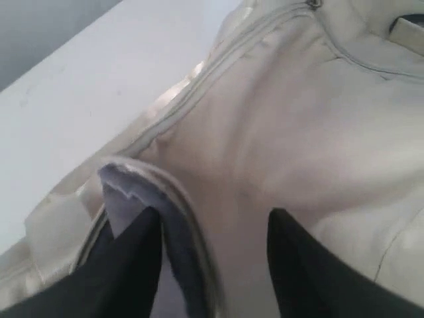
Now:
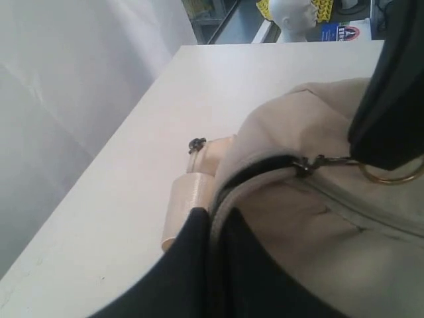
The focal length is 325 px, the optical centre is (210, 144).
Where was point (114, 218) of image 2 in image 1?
[117, 66]
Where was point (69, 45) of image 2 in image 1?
out of view
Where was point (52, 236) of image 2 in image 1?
[56, 68]
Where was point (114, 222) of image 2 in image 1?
[117, 69]
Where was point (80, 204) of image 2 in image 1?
[83, 50]
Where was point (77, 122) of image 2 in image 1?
out of view
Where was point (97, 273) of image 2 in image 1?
[101, 100]
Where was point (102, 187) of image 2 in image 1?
[104, 41]
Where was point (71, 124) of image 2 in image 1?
out of view
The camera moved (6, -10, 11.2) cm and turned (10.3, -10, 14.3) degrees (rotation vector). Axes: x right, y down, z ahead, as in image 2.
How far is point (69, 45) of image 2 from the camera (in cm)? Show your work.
Same point in image 1: out of view, so can't triangulate
Depth by eye ~ 59.4 cm
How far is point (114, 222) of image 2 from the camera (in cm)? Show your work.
Same point in image 1: (117, 69)
Lens distortion: small
With the camera's turn undone = (117, 69) rotated by (-10.3, 10, -14.3) degrees = (169, 147)
Disparity in y = 147 - 222 = -75 px
Pixels from centre = 147 - 144 = 3 px
Depth = (focal length * move down - pixels from centre * move ahead) / disparity = (325 * (-10) - 3 * 11.2) / (-75) = (-3250 - 33.6) / (-75) = -3283.6 / (-75) = 43.8 cm
